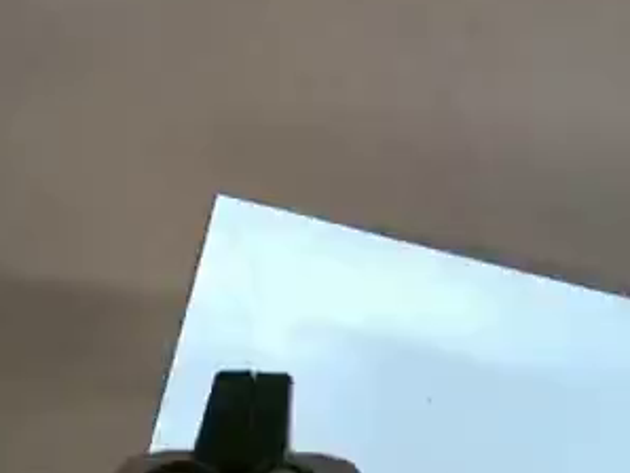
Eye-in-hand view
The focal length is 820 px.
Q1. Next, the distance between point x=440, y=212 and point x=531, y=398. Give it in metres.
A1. Roughly 0.058m in a straight line.

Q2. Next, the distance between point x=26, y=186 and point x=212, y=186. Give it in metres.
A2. Roughly 0.046m in a straight line.

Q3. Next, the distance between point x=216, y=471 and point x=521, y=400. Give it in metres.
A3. Roughly 0.130m in a straight line.

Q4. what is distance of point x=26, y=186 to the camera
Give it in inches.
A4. Maybe 7.9in.

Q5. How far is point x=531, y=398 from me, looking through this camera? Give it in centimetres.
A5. It's 23.0cm away.

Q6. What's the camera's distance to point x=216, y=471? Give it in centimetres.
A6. About 12.0cm.

